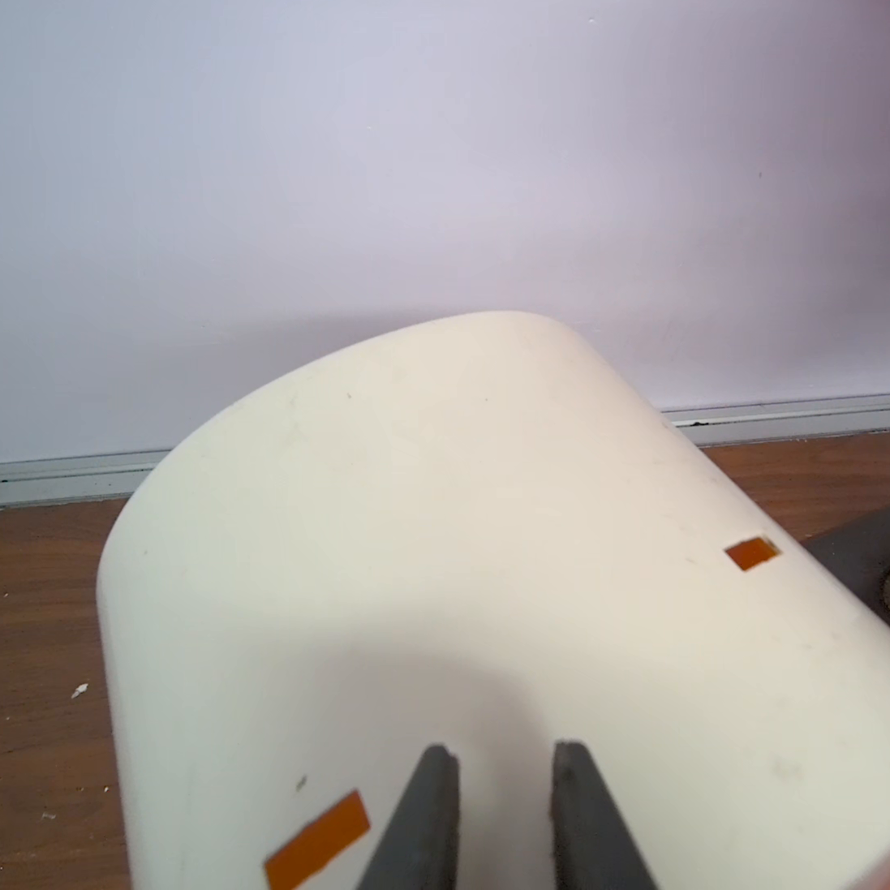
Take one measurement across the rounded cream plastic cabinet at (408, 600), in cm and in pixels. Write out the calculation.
Physical size ≈ 20.7 cm
Edge pixels: (97, 600), (858, 600)
Size in the image = 858 - 97 = 761 px
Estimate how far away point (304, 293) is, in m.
0.350
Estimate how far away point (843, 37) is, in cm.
27.8
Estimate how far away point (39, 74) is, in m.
0.246
